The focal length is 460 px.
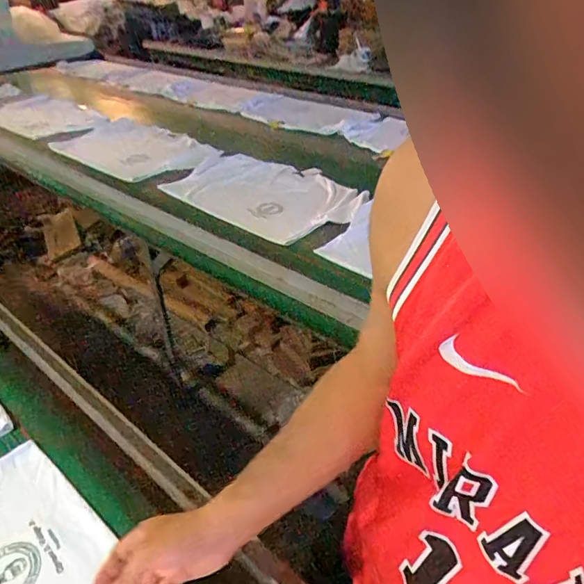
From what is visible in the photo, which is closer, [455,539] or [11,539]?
[455,539]

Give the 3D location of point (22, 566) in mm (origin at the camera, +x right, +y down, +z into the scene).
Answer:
(-325, 332, 557)

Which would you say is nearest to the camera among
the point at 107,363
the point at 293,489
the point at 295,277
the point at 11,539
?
the point at 293,489

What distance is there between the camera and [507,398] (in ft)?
0.80

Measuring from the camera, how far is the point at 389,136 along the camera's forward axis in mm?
1663

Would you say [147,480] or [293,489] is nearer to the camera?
[293,489]

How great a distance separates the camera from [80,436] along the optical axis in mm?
709

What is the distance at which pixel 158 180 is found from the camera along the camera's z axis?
1.38m

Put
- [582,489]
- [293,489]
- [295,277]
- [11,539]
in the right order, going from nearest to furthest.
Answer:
[582,489] < [293,489] < [11,539] < [295,277]

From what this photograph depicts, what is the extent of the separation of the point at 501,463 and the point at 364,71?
2.74m

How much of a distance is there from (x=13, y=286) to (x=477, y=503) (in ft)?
9.21

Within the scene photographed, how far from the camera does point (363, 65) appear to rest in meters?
2.65

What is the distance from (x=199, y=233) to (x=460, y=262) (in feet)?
3.08

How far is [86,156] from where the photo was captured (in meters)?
1.52

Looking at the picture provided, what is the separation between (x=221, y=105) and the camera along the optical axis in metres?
2.10

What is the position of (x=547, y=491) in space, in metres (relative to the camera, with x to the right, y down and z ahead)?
(0.131, 0.102, 0.236)

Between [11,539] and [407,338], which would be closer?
[407,338]

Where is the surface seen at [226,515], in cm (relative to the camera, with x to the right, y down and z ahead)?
(-6.9, 23.6, 48.6)

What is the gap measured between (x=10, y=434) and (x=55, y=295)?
195.0cm

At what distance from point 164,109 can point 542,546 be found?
2.46m

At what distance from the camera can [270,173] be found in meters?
1.45

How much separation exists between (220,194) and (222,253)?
0.949ft

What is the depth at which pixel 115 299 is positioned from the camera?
2313 mm
